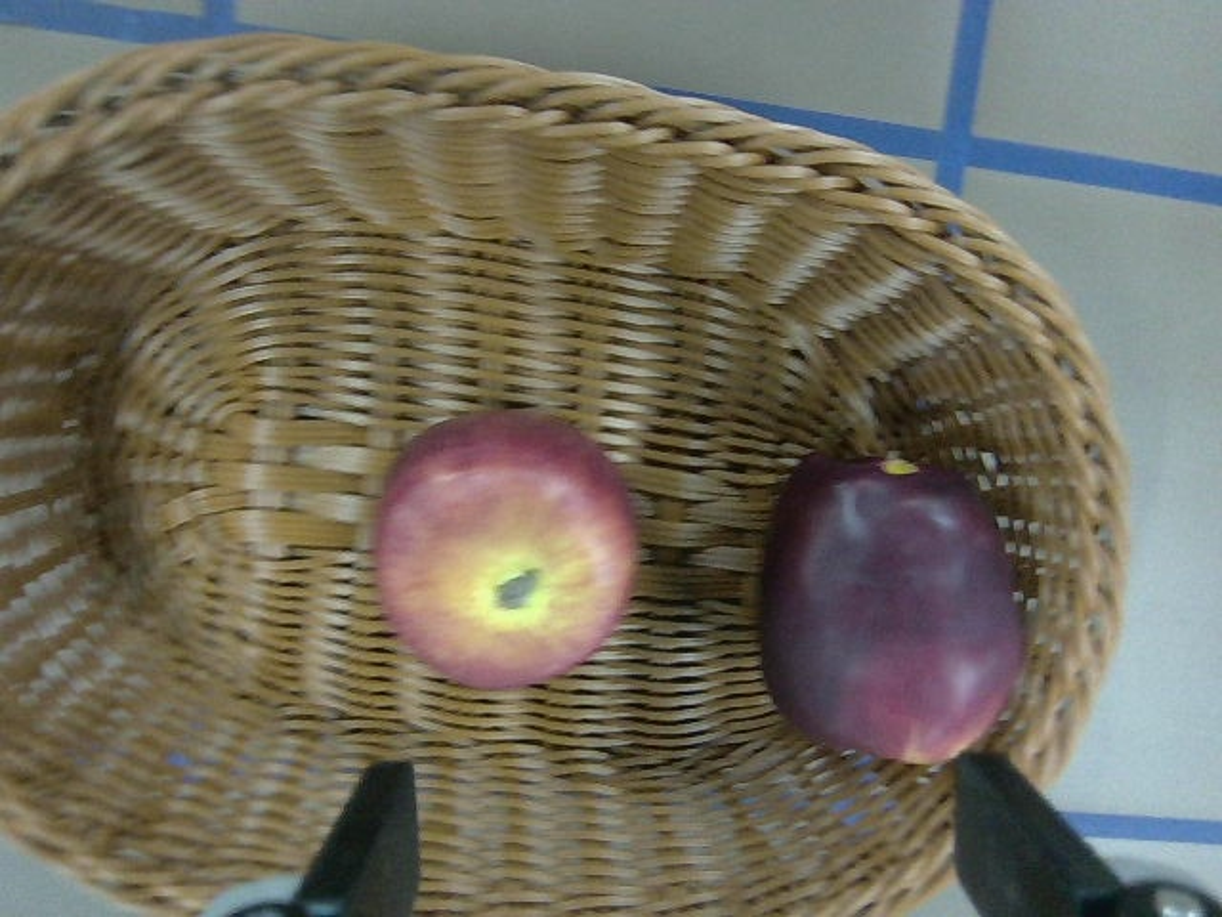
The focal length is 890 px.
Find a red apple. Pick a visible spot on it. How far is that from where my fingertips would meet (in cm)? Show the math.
Where the fingertips would meet: at (680, 780), depth ≈ 16.0 cm
Red apple: at (506, 524), depth ≈ 21.6 cm
Ahead = object depth - fingertip depth = 21.6 - 16.0 = 5.6 cm
Right of the fingertips ≈ -3.8 cm
Down from the fingertips ≈ -4.2 cm
Distance = sqrt(ahead^2 + right^2 + down^2) = sqrt(5.6^2 + (-3.8)^2 + (-4.2)^2) = 8.0 cm
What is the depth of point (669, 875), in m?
0.275
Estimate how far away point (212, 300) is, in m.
0.262
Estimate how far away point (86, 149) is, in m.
0.202
